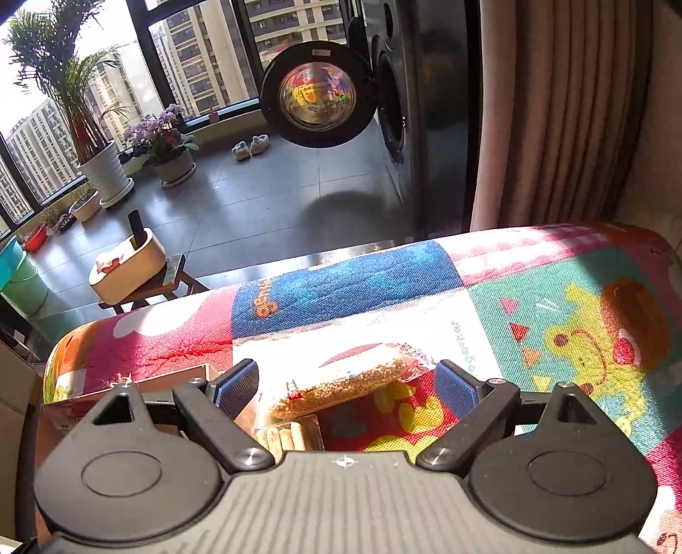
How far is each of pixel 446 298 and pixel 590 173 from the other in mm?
399

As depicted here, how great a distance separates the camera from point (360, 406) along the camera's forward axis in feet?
0.69

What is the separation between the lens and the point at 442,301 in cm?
24.9

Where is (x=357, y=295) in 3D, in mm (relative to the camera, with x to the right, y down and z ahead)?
(10, 7, 266)

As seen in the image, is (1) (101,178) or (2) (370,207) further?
(1) (101,178)

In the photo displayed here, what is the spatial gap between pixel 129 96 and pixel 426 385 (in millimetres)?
2542

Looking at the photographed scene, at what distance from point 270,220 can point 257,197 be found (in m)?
0.23

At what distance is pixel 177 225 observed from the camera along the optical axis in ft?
4.75

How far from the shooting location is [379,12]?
69.2 cm

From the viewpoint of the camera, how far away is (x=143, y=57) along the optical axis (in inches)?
55.83

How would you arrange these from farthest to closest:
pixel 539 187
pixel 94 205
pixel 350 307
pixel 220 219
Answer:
pixel 94 205, pixel 220 219, pixel 539 187, pixel 350 307

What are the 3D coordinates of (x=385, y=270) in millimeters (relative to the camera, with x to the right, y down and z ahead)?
(35, -14, 277)

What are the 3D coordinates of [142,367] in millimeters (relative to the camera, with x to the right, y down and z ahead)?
(-194, 77, 254)

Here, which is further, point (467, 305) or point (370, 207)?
point (370, 207)

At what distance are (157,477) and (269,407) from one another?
0.17 m

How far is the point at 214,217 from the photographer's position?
141.5 cm

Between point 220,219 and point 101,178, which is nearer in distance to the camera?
point 220,219

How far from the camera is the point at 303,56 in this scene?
1026 millimetres

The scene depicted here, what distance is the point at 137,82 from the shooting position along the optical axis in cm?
153.5

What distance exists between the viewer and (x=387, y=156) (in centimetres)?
131.1

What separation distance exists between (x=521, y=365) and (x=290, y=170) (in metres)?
1.57

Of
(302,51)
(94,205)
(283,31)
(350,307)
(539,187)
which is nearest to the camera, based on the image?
(350,307)
